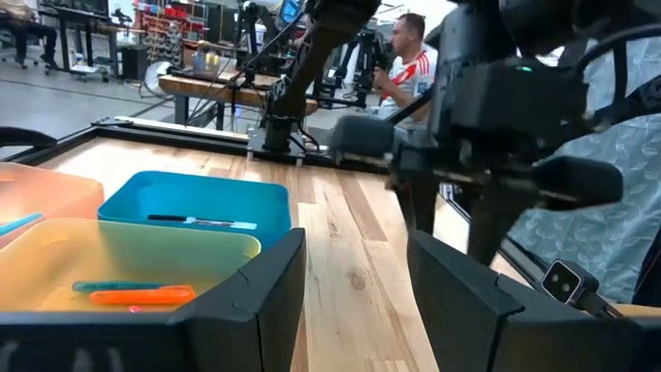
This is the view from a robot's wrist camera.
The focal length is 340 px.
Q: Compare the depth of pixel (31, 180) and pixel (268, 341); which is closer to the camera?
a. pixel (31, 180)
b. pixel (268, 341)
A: b
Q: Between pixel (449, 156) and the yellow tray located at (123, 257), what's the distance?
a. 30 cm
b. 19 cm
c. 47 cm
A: a
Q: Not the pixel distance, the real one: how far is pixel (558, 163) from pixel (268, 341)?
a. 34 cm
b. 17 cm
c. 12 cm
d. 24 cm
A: d
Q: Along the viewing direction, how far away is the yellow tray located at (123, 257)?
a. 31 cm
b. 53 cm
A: a
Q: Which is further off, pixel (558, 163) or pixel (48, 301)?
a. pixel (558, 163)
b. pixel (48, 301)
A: b
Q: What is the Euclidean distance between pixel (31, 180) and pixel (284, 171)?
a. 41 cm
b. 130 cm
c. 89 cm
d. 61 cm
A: a
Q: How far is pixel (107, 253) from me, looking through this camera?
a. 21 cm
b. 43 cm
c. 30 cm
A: c
